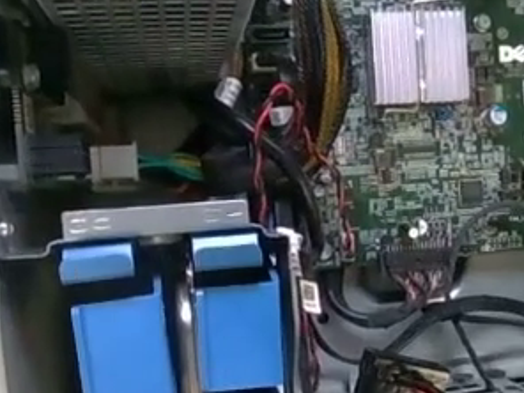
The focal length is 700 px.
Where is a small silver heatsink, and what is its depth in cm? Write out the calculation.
Location: (420, 43)
Edges: (369, 59), (468, 54)
Size in the image = √((468 - 369)² + (59 - 54)²) = 99 px
Real size ≈ 4.6 cm
Depth = focal length · real size / size in the image = 700 · 4.6 / 99 = 32.5 cm
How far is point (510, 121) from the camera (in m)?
0.330
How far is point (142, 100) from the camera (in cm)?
29.6
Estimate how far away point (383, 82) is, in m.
0.309
